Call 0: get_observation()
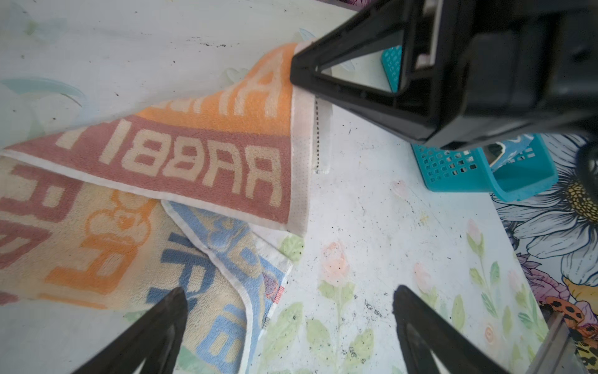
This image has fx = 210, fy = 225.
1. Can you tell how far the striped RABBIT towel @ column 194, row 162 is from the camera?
Somewhere near 18.6 cm.
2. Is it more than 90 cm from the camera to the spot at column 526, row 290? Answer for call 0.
No.
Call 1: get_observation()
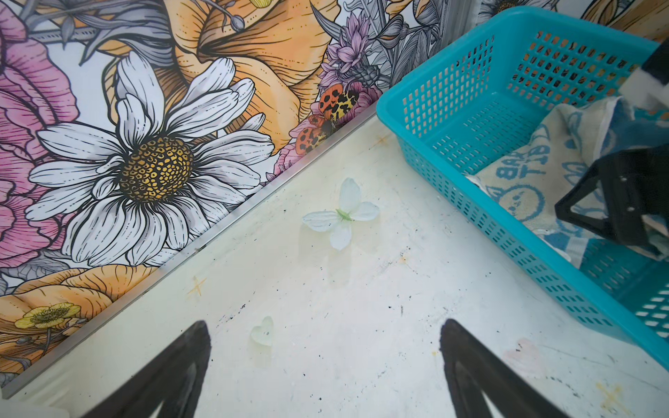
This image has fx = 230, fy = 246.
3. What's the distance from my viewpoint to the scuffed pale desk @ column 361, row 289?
That's 30.8 cm.
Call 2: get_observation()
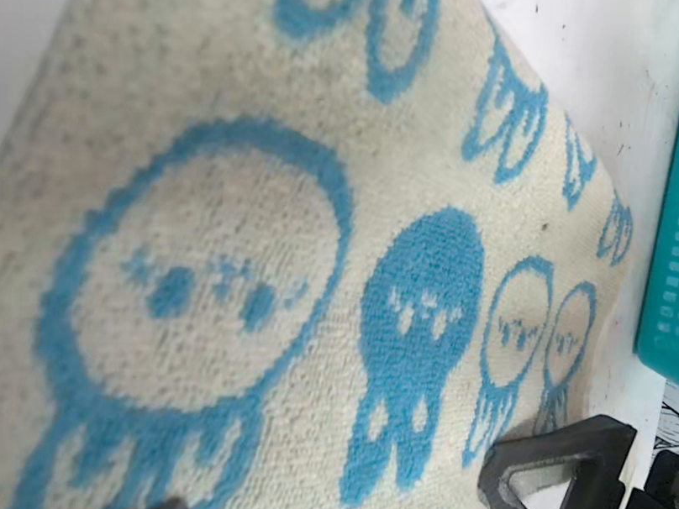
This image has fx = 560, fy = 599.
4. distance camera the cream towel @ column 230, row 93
I'd say 8.8 cm.
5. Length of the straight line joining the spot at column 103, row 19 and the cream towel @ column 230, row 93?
About 1.9 cm.
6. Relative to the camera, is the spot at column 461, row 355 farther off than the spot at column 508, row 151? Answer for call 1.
No.
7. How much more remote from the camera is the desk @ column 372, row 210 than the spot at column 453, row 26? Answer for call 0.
Roughly 23.8 cm farther from the camera.
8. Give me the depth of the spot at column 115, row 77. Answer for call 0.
That's 21.7 cm.
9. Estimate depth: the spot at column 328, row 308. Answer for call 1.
The spot at column 328, row 308 sits about 30.7 cm away.
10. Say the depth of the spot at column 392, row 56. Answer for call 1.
43.6 cm, roughly.
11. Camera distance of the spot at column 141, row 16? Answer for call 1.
Roughly 22.2 cm from the viewpoint.
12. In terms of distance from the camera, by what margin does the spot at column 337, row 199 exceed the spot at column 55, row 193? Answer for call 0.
Something like 12.4 cm.
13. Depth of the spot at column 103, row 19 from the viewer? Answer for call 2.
7.4 cm from the camera.
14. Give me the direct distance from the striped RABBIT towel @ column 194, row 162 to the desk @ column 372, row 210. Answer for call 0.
Approximately 25.0 cm.
